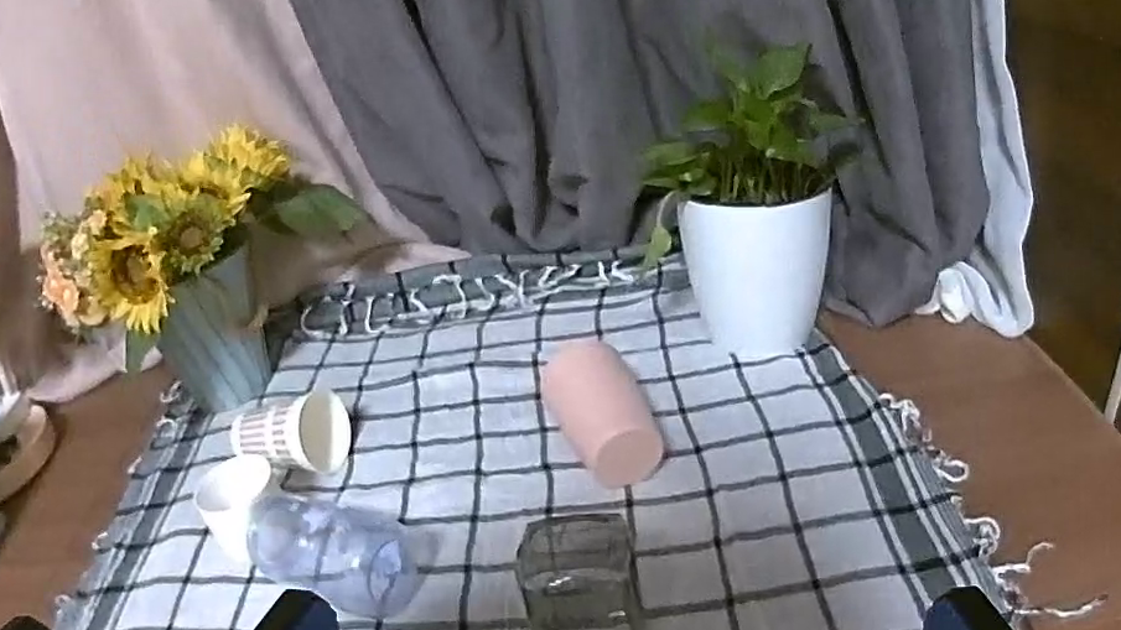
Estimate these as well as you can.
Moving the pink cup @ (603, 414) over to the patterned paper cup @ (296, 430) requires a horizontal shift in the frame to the left.
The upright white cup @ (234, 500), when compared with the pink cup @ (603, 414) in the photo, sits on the left.
